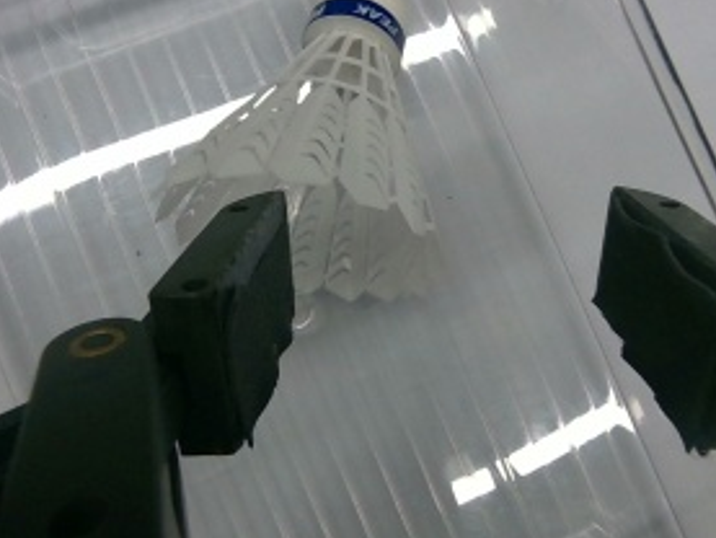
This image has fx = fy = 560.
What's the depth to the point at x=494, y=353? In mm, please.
159 millimeters
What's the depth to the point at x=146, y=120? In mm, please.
162 millimeters
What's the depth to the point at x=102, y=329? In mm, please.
78 millimeters
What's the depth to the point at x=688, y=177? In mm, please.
164 millimeters
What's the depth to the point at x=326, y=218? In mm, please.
159 millimeters
